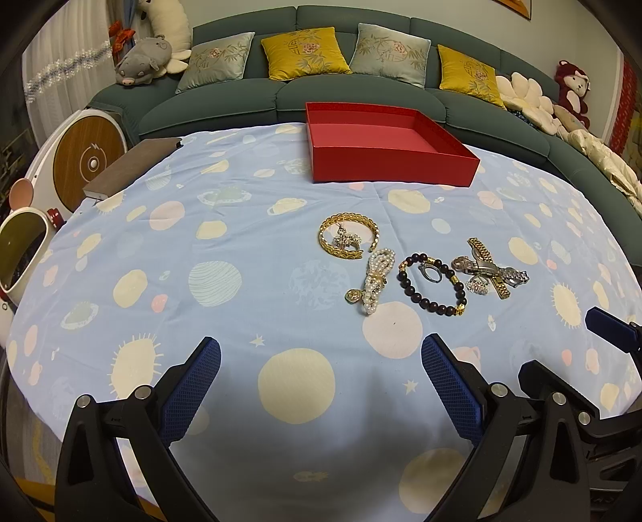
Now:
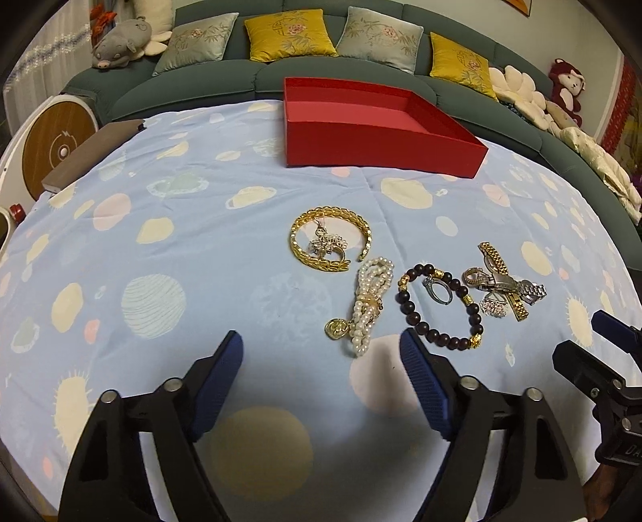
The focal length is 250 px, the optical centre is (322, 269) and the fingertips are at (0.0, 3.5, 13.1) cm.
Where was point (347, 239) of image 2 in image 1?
[361, 236]
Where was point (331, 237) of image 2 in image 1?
[349, 234]
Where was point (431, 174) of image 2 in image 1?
[431, 185]
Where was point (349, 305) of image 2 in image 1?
[362, 281]
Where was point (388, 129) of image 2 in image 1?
[394, 150]
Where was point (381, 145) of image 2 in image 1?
[388, 163]
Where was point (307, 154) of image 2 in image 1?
[329, 173]
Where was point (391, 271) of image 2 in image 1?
[393, 257]
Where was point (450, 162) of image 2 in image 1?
[447, 174]
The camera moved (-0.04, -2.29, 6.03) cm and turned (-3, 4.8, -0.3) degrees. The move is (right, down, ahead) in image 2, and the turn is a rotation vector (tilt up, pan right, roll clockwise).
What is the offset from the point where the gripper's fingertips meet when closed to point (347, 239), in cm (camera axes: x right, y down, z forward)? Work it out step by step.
Match in image 1: (361, 236)
Lens distortion: small
Corrected for the turn = (361, 236) rotated by (3, -4.8, 0.3) degrees = (340, 223)
Shift in y = 223 - 239 = -16 px
Pixels from centre = 223 - 269 = -46 px
Depth = (focal length * move down - pixels from centre * move ahead) / shift = (250 * (-2.29) - (-46) * 6.03) / (-16) = (-572.5 - (-277.38)) / (-16) = -295.12 / (-16) = 18.4 cm
Right of the camera = (x - centre x) * depth / focal length = (347 - 322) * 18.4 / 250 = 1.8 cm
Down from the camera = (y - centre y) * depth / focal length = (239 - 269) * 18.4 / 250 = -2.2 cm
From the fingertips = (right, down, depth) - fingertips = (1.8, -2.2, 18.4) - (0.0, 3.5, 13.1) = (1.8, -5.7, 5.3) cm
If I closed now, would that point be between the fingertips? no
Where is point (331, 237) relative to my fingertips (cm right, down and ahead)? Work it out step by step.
Match in image 1: (349, 234)
Lens distortion: small
Corrected for the turn = (349, 234) rotated by (3, -4.8, 0.3) degrees = (328, 221)
Shift in y = 221 - 237 = -16 px
Pixels from centre = 221 - 269 = -48 px
Depth = (focal length * move down - pixels from centre * move ahead) / shift = (250 * (-2.29) - (-48) * 6.03) / (-16) = (-572.5 - (-289.44)) / (-16) = -283.06 / (-16) = 17.7 cm
Right of the camera = (x - centre x) * depth / focal length = (331 - 322) * 17.7 / 250 = 0.6 cm
Down from the camera = (y - centre y) * depth / focal length = (237 - 269) * 17.7 / 250 = -2.3 cm
From the fingertips = (right, down, depth) - fingertips = (0.6, -2.3, 17.7) - (0.0, 3.5, 13.1) = (0.6, -5.8, 4.6) cm
If I closed now, would that point be between the fingertips? no
